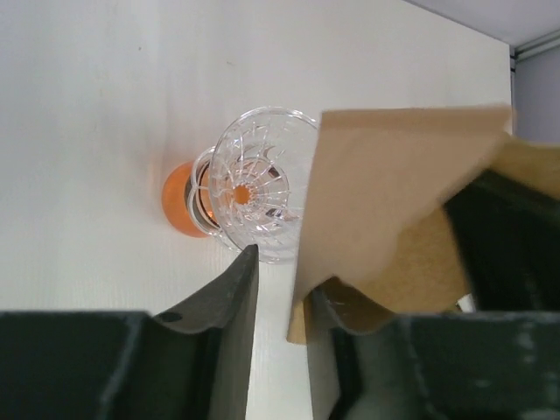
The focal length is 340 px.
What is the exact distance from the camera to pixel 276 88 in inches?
18.12

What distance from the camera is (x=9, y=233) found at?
31.9 centimetres

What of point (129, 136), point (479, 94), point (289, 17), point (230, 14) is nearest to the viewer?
point (129, 136)

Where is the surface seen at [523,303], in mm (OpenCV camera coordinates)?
(95, 36, 134)

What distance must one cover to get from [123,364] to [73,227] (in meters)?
0.37

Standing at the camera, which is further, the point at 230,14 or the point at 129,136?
the point at 230,14

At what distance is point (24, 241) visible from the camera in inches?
12.79

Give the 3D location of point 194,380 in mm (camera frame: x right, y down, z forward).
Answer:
(-15, 28, 57)

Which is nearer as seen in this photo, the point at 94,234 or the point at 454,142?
the point at 454,142

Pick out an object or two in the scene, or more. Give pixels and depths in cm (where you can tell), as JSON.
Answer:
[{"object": "dripper", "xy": [253, 193]}, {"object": "filter", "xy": [395, 175], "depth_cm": 12.0}]

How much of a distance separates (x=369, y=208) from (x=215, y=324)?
7.3 cm

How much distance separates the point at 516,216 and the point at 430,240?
0.03m

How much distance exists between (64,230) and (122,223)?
54 mm

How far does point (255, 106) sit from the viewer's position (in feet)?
1.46

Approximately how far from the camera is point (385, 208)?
0.12 metres

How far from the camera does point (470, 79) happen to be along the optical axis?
2.197ft

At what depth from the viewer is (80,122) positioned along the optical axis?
13.75 inches

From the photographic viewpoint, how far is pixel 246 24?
1.444 ft
